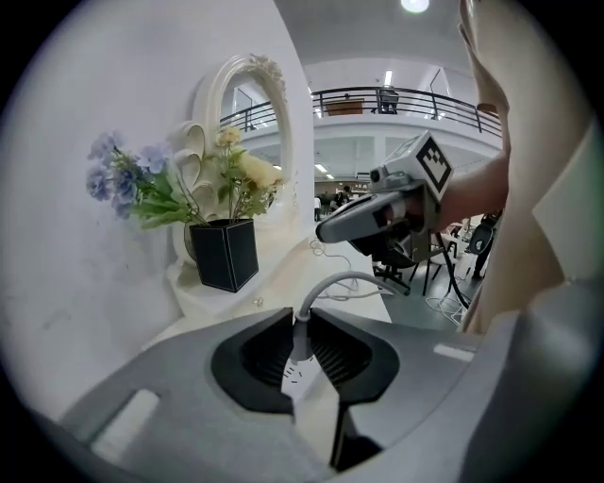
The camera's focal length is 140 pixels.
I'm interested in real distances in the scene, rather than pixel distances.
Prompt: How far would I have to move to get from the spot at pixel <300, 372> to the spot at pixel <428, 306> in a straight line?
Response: 201.3 cm

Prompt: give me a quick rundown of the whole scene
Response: A gripper is holding a grey cable above a white tabletop, with a pot of artificial-looking flowers and an ornate mirror by the wall on the left. On the right, a person's arm is next to a second handheld device with a black and white square marker on it. Behind that is a large indoor space with chairs and a railed upper level.

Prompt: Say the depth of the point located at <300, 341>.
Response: 10.0 cm

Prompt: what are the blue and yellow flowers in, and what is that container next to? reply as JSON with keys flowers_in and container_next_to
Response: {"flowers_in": "black pot", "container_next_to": "mirror"}

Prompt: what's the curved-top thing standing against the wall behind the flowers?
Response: It's a mirror with an ornate cream-coloured frame.

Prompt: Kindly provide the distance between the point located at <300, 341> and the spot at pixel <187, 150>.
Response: 36.8 cm

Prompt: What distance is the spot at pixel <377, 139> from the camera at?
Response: 238.9 cm

